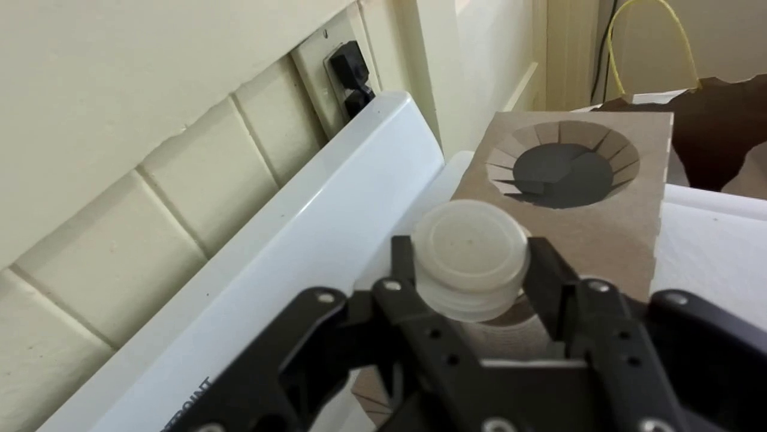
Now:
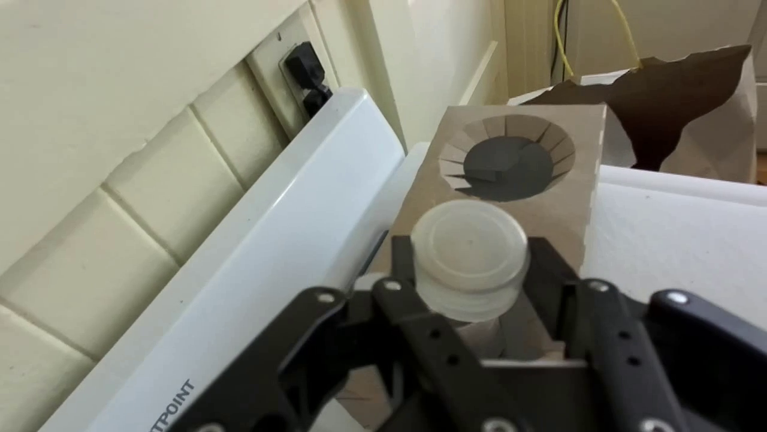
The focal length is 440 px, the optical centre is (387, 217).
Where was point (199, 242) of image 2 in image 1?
[229, 236]
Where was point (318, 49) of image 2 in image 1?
[364, 50]
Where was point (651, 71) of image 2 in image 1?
[711, 92]
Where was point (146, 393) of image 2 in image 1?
[162, 388]
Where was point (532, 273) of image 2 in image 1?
on the gripper
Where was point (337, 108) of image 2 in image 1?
[379, 111]
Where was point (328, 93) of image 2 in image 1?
[371, 95]
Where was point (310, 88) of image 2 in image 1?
[353, 88]
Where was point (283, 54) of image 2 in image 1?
[328, 52]
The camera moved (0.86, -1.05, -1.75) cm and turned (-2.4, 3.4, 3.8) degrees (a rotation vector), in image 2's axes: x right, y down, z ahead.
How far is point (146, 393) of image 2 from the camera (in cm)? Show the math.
Match in image 1: (162, 388)
Lens distortion: small
With the camera's turn undone = (162, 388) rotated by (2.4, -3.4, -3.8) degrees = (144, 388)
Parallax in y = 388 - 393 = -5 px, too small to triangulate
Depth: about 26.5 cm
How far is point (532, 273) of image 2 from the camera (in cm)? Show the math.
Match in image 1: it moves with the camera, so can't triangulate
Depth: about 15.6 cm
